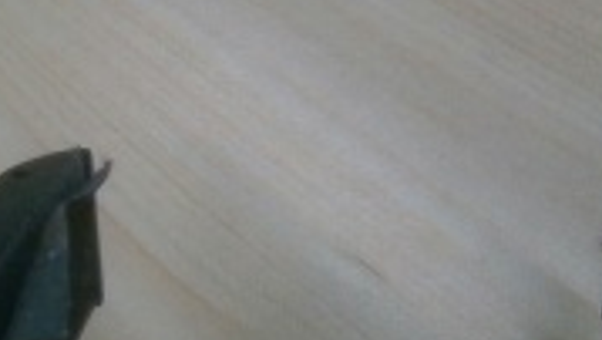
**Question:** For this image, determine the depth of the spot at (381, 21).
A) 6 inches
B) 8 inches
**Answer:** A

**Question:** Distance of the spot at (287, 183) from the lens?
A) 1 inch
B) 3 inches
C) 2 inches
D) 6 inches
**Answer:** D

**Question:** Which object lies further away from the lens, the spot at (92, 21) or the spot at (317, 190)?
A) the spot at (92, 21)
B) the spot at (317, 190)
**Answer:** A

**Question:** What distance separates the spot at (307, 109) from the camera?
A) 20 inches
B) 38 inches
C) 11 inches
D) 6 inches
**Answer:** D

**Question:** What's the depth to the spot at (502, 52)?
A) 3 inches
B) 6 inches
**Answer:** B

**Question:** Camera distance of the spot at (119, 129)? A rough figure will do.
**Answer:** 6 inches.

